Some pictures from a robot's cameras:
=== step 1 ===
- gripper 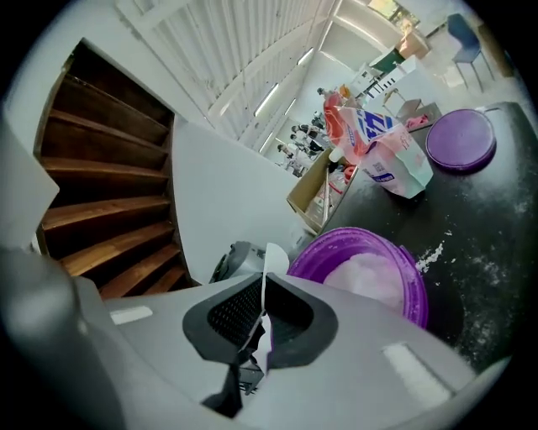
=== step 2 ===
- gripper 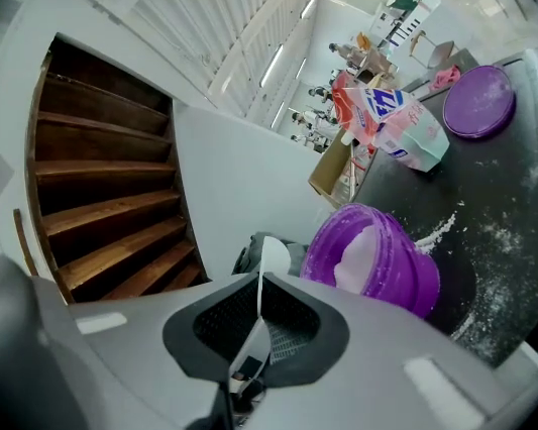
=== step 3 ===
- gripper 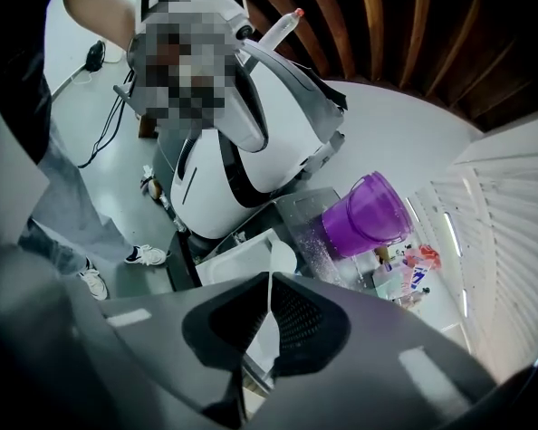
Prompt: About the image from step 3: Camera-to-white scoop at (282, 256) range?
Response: Approx. 136mm.

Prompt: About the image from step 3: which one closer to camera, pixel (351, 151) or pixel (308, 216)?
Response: Pixel (308, 216).

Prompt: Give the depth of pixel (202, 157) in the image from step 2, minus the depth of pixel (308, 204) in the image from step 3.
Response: 1027mm.

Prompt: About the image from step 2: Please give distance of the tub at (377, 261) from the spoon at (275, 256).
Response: Approx. 93mm.

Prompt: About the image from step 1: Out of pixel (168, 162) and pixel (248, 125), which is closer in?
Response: Pixel (168, 162).

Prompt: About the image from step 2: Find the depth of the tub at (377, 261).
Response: Approx. 121mm.

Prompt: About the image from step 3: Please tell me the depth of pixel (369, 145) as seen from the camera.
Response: Approx. 1061mm.

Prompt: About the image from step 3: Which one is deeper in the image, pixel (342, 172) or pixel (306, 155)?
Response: Pixel (342, 172).

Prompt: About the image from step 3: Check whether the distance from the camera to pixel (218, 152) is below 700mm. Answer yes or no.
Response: Yes.

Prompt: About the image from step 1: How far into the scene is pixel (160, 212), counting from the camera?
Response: Approx. 1105mm.

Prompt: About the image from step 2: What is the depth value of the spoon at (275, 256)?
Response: Approx. 136mm.

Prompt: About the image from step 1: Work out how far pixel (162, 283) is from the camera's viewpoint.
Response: Approx. 970mm.

